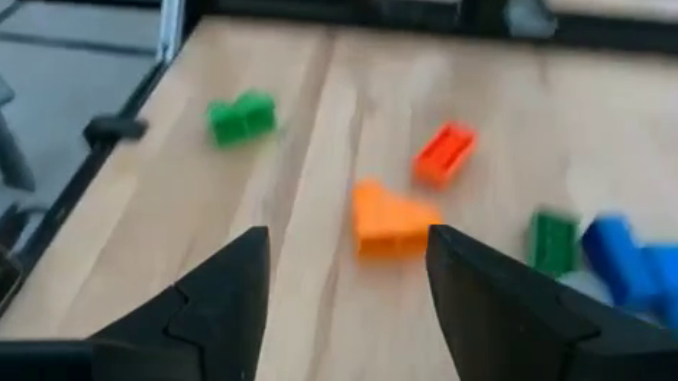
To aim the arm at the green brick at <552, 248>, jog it 17 centimeters right and 12 centimeters down.
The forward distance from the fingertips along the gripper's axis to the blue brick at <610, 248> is 20 centimeters.
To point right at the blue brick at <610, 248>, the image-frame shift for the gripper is down.
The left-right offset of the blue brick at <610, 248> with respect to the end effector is 21 centimeters right.
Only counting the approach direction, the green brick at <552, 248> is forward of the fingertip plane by 20 centimeters.
